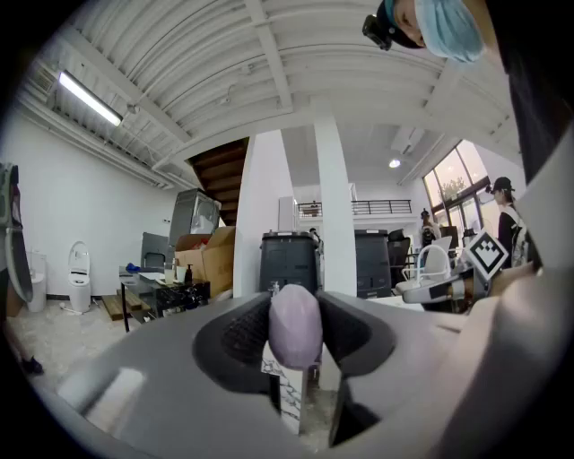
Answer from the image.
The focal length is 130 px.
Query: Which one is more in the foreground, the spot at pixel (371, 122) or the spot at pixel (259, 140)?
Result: the spot at pixel (371, 122)
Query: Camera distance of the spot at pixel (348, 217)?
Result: roughly 0.87 m
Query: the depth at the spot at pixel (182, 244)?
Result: roughly 1.20 m
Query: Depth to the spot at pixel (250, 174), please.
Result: roughly 1.44 m
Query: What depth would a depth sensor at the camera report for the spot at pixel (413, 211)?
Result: roughly 5.05 m
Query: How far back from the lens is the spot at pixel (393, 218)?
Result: roughly 5.16 m
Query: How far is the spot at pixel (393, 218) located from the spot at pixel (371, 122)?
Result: roughly 5.52 m
